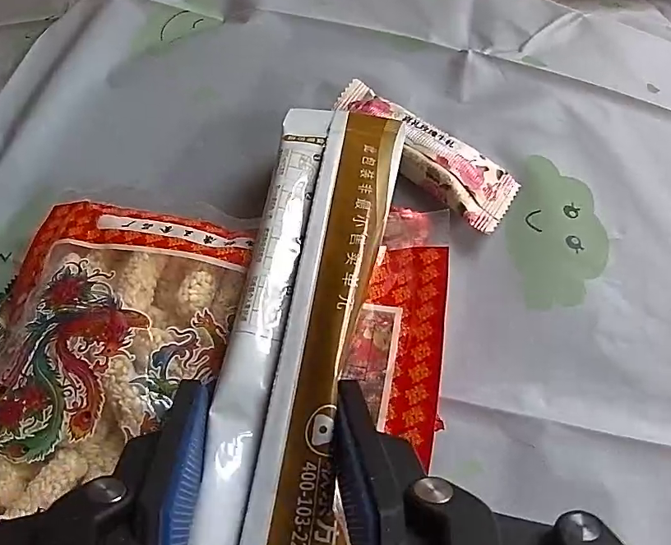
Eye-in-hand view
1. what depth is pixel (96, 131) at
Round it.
About 8 inches.
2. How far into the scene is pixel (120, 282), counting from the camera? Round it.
About 6 inches.
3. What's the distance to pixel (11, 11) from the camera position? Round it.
About 12 inches.
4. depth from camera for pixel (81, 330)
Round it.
About 5 inches.
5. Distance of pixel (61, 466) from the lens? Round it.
About 4 inches.
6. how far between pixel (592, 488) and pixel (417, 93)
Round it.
About 7 inches.
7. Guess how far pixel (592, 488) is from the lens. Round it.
About 5 inches.
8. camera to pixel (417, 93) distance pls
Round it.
About 9 inches.
